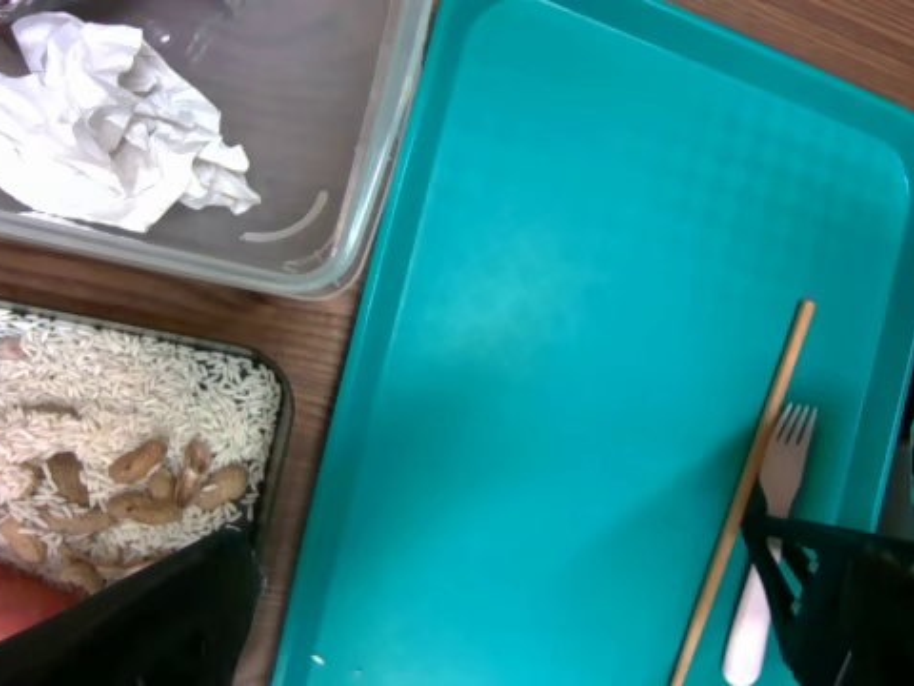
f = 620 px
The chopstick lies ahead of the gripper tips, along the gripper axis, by 25 centimetres.
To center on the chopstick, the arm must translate right.
